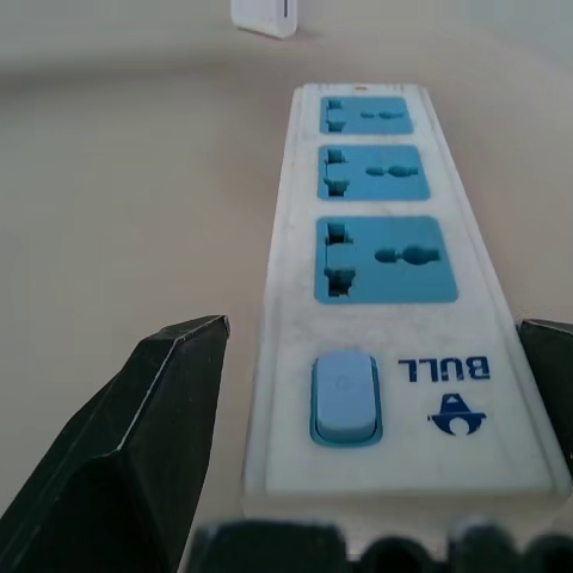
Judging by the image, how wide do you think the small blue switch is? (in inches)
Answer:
0.5 inches.
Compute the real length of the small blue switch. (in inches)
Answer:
0.7 inches.
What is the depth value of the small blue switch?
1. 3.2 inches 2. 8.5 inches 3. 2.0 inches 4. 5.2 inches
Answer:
1
